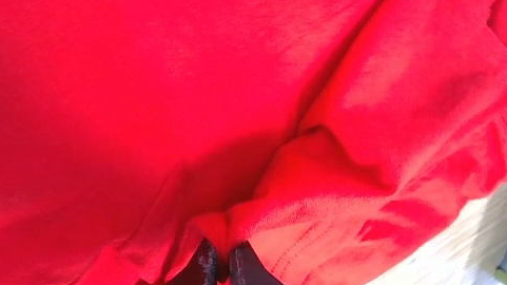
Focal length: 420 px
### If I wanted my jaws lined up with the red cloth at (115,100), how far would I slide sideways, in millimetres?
Looks like 30 millimetres left.

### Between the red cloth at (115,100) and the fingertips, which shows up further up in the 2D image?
The red cloth at (115,100) is further up in the 2D image.

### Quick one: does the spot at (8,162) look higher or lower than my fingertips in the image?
In the image, the spot at (8,162) appears higher than the fingertips.

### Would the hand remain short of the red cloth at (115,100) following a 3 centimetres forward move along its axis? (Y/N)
N.

